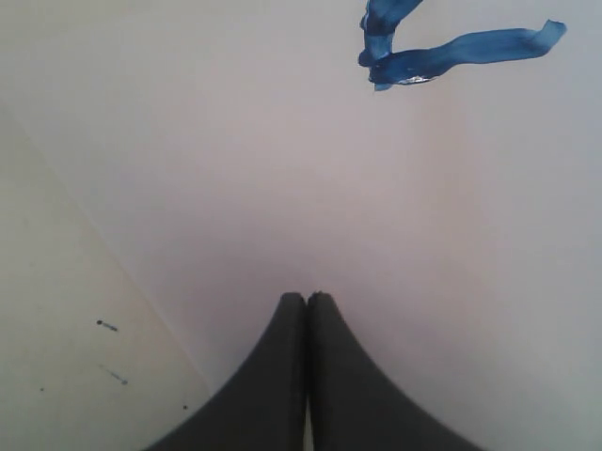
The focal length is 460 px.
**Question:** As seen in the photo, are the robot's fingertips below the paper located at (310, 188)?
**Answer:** Yes.

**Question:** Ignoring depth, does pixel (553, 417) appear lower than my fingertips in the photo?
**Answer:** Yes.

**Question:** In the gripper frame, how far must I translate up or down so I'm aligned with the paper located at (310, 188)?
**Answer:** Move 0.023 m up.

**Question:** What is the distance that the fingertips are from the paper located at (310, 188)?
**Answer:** 0.052 m from the fingertips.

